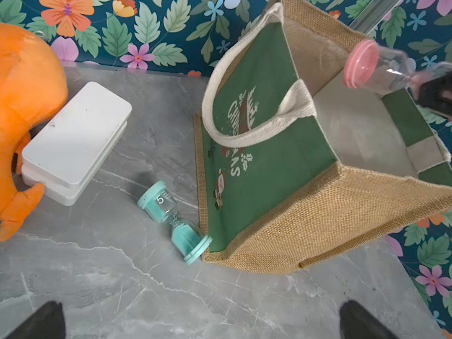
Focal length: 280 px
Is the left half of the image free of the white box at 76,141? no
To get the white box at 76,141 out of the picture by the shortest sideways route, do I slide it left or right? left
